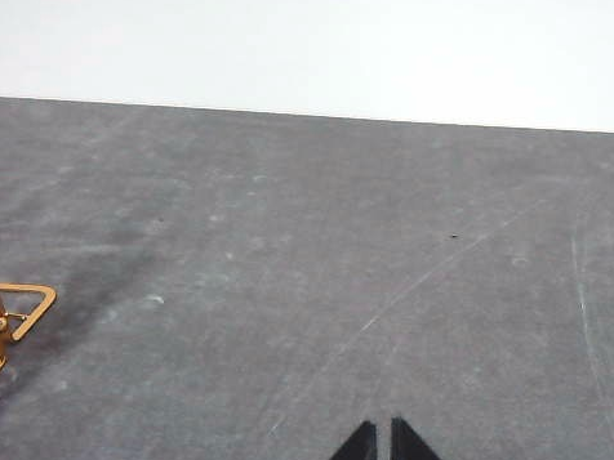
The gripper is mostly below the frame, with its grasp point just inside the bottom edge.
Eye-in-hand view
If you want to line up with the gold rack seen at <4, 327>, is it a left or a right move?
Left.

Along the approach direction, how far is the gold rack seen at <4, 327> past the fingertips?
170 mm.

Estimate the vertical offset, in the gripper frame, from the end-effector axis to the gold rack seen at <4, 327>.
49 mm down.

